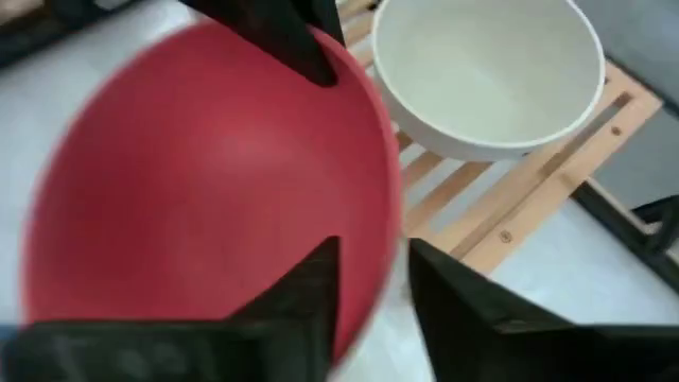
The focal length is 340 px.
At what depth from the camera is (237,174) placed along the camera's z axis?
0.163 m

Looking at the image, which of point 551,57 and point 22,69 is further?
point 22,69

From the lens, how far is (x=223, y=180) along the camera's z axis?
0.536 ft

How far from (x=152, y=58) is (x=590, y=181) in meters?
0.509

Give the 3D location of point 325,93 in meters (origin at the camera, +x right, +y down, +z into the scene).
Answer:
(-0.008, -0.040, 0.139)

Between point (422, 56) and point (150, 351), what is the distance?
0.990 ft

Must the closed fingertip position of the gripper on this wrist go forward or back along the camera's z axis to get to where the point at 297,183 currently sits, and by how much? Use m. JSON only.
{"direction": "forward", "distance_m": 0.044}

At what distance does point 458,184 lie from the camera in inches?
10.44

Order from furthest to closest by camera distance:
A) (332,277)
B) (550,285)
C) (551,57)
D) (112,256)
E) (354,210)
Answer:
(550,285)
(551,57)
(112,256)
(354,210)
(332,277)

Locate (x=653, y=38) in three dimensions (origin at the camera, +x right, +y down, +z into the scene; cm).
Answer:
(141.2, -71.0, 157.4)

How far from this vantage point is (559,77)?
0.240 meters

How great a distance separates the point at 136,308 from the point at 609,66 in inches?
15.71

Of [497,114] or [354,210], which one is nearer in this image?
[354,210]

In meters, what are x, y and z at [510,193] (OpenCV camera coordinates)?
(0.129, 0.000, 0.267)

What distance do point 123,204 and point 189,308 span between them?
0.057 metres

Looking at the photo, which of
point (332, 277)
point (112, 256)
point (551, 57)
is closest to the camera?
point (332, 277)

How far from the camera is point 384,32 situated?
0.808 feet

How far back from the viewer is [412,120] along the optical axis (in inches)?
8.40

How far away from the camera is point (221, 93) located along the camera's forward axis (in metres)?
0.161

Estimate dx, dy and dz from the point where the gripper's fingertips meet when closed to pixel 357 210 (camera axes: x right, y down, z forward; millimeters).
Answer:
(-6, -12, 19)

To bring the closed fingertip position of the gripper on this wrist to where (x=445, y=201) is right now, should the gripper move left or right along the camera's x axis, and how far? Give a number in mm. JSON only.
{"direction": "right", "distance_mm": 65}

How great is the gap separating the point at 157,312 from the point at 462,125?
23.8cm

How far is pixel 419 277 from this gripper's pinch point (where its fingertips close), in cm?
1.9

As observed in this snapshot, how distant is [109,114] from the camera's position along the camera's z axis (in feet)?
0.495

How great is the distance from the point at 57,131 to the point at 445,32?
1.573ft

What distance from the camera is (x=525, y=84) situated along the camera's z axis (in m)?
0.266

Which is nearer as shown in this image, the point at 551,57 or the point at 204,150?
the point at 204,150
